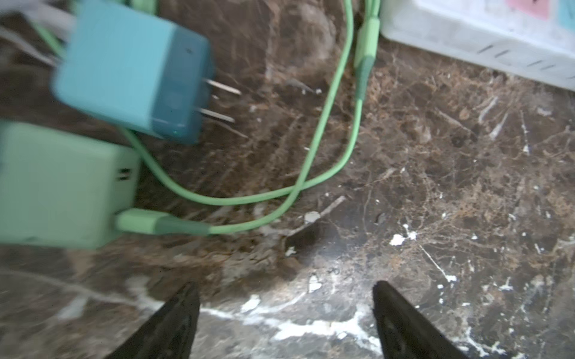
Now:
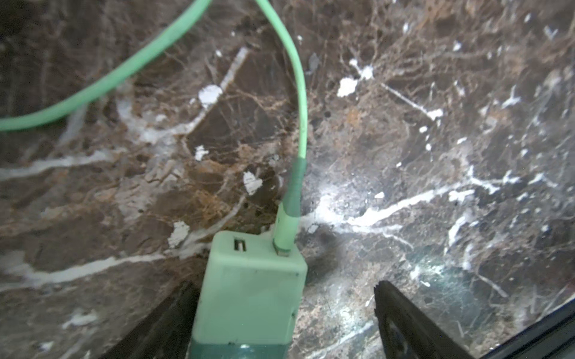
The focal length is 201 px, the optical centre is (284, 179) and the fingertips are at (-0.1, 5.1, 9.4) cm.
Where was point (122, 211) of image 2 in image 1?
[223, 273]
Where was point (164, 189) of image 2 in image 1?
[256, 268]
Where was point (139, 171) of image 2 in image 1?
[248, 250]
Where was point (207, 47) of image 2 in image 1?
[322, 189]
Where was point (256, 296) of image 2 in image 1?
out of view
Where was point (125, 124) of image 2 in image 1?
[255, 217]
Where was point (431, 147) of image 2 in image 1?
[443, 301]
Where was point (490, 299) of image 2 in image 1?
out of view
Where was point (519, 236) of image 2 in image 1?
out of view
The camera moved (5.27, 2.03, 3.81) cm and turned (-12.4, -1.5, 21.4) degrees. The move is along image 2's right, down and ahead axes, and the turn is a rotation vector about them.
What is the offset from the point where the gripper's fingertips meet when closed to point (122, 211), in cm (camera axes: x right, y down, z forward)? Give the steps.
In image 1: (223, 273)
Lens distortion: small
Without the rotation = (223, 273) rotated by (12.4, 1.5, -21.4) degrees = (261, 238)
Shift in x = 261 - 122 = 139 px
Pixels from centre = 261 - 284 = -23 px
Depth = (focal length * move right - pixels from centre * move ahead) / shift = (201 * 5.27 - (-23) * 3.81) / 139 = (1059.27 - (-87.63)) / 139 = 1146.9 / 139 = 8.3 cm
Right of the camera = (x - centre x) * depth / focal length = (122 - 284) * 8.3 / 201 = -6.7 cm
Down from the camera = (y - centre y) * depth / focal length = (211 - 179) * 8.3 / 201 = 1.3 cm
Offset = (right, down, depth) - fingertips = (-6.7, 1.3, 8.3) - (-0.1, 5.1, 9.4) = (-6.6, -3.8, -1.1) cm
Between the fingers? no
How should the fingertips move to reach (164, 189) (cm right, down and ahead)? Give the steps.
In image 1: (256, 268)
Lens distortion: small
Without the rotation = (256, 268) rotated by (12.4, 1.5, -21.4) degrees = (287, 223)
Shift in x = 287 - 164 = 123 px
Pixels from centre = 287 - 284 = 3 px
Depth = (focal length * move right - pixels from centre * move ahead) / shift = (201 * 5.27 - 3 * 3.81) / 123 = (1059.27 - 11.43) / 123 = 1047.84 / 123 = 8.5 cm
Right of the camera = (x - centre x) * depth / focal length = (164 - 284) * 8.5 / 201 = -5.1 cm
Down from the camera = (y - centre y) * depth / focal length = (189 - 179) * 8.5 / 201 = 0.4 cm
Offset = (right, down, depth) - fingertips = (-5.1, 0.4, 8.5) - (-0.1, 5.1, 9.4) = (-5.0, -4.7, -0.9) cm
Between the fingers? no
